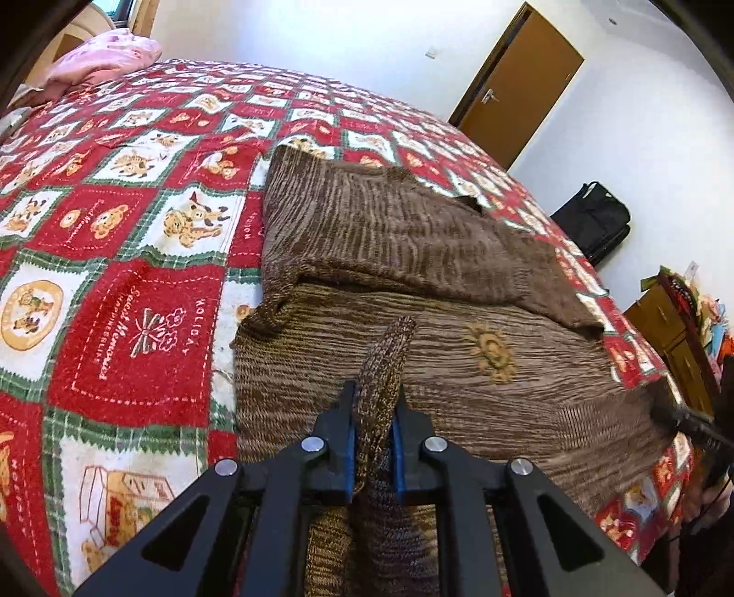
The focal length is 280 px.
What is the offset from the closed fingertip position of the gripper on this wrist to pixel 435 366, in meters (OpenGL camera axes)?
(0.032, 0.010, -0.001)

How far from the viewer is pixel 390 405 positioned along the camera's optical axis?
3.82 inches

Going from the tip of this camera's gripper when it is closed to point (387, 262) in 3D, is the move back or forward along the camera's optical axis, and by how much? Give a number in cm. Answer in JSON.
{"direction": "forward", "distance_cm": 2.9}

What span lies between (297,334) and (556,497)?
107 millimetres

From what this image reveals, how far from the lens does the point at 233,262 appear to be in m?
0.124

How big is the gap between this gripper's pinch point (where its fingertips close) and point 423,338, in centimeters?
3.7

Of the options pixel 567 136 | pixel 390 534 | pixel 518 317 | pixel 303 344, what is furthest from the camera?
pixel 567 136

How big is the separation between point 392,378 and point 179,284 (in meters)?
0.101

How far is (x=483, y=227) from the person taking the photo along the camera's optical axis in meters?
0.269

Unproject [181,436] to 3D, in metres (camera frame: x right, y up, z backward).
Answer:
(-0.061, -0.040, -0.071)

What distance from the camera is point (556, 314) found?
0.231 meters

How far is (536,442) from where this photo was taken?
127mm

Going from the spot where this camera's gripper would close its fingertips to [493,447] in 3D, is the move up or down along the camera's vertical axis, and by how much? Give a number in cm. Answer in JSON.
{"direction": "down", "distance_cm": 3.0}

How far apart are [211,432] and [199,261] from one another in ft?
0.267

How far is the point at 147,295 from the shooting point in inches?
3.71

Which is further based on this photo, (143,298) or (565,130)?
(565,130)

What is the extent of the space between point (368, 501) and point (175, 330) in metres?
0.096

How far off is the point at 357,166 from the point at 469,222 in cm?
12.3

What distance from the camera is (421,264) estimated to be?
0.569ft

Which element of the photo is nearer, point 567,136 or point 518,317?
point 518,317

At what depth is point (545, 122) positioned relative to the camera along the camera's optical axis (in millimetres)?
1550

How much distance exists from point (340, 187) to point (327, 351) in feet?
0.462

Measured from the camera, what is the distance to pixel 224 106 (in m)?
0.262

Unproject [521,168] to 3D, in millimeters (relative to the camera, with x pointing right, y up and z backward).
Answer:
(1234, 1177, -1811)

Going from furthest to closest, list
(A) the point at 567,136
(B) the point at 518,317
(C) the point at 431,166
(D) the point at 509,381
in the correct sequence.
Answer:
(A) the point at 567,136
(C) the point at 431,166
(B) the point at 518,317
(D) the point at 509,381

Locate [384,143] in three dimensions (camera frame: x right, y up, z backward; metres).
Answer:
(0.021, 0.231, -0.331)
